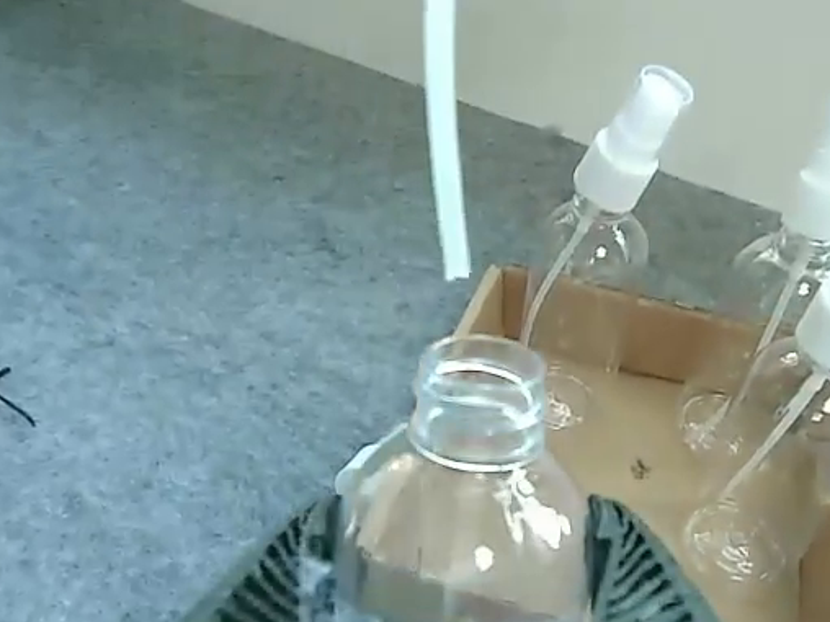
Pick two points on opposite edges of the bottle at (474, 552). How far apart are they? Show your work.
True span ≈ 3.8 cm
Edges: (339, 552), (584, 552)
Apparent span = 584 − 339 = 245 px
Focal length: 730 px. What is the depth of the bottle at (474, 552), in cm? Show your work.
Distance from the camera = focal length × true span ÷ apparent span = 730 × 3.8 ÷ 245 = 11.3 cm
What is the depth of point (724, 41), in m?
0.415
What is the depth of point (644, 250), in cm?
26.2
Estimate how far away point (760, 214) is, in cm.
44.7
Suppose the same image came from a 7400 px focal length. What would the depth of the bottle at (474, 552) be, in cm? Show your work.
Distance from the camera = focal length × true span ÷ apparent span = 7400 × 3.8 ÷ 245 = 114.8 cm
